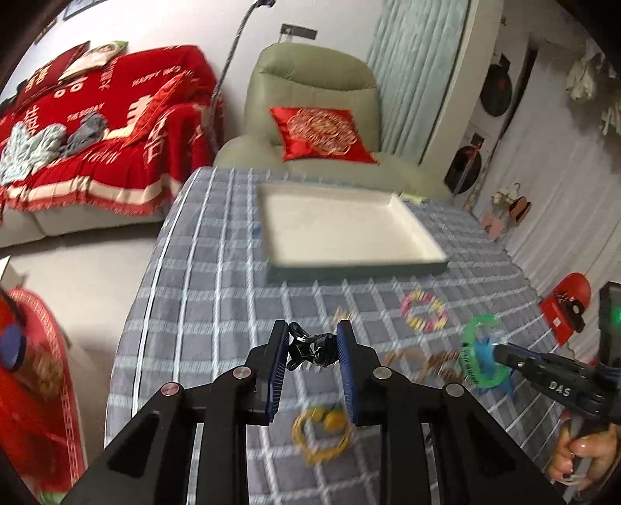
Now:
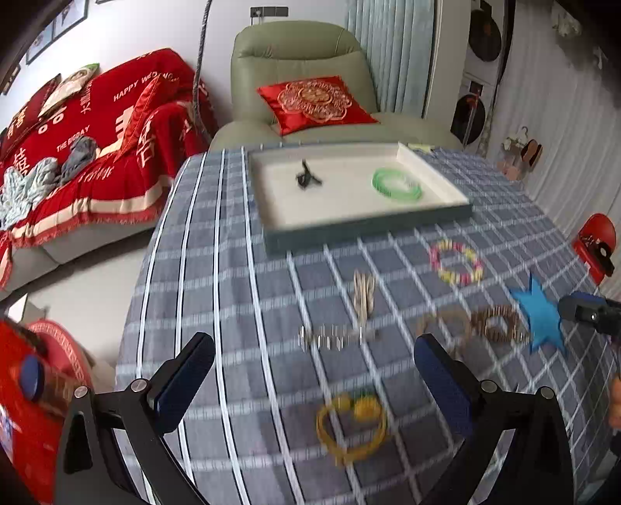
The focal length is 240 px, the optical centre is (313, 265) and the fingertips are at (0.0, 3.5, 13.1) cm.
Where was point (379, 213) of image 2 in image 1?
[365, 259]
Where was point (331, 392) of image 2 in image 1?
[308, 404]
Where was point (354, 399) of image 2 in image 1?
[325, 412]
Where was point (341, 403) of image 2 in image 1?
[315, 414]
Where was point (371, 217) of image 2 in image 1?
[359, 264]
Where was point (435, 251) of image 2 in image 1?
[408, 299]
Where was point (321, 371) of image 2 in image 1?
[300, 386]
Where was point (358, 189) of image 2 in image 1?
[350, 233]
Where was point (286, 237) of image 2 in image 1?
[285, 271]
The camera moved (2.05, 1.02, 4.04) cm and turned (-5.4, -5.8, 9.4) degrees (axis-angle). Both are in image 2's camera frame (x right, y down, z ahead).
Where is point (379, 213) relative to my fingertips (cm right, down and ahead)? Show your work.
Match in image 1: (365, 259)
Lens distortion: too large to triangulate
Depth ≈ 24.1 cm
Right of the camera ≈ 7.0 cm
Down from the camera ≈ -5.5 cm
From the fingertips = (right, down, depth) − fingertips = (7.0, -5.5, 24.1) − (0.0, 3.5, 13.1) = (7.0, -9.0, 11.0) cm
Between the fingers? no
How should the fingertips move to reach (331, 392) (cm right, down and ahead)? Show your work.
Match in image 1: (308, 404)
Lens distortion: large, but it has little effect on this depth
Without the rotation = (308, 404) rotated by (5.4, 5.8, -9.4) degrees = (352, 373)
Disparity in x = 352 − 331 = 21 px
Pixels from centre = 352 − 313 = 39 px
Depth = (focal length × move right − pixels from centre × move ahead) / disparity = (240 × 2.05 − 39 × 4.04) / 21 = (492 − 157.56) / 21 = 334.44 / 21 = 15.9 cm
Right of the camera ≈ 1.3 cm
Down from the camera ≈ 9.4 cm
From the fingertips = (right, down, depth) − fingertips = (1.3, 9.4, 15.9) − (0.0, 3.5, 13.1) = (1.3, 5.9, 2.8) cm
Between the fingers? no
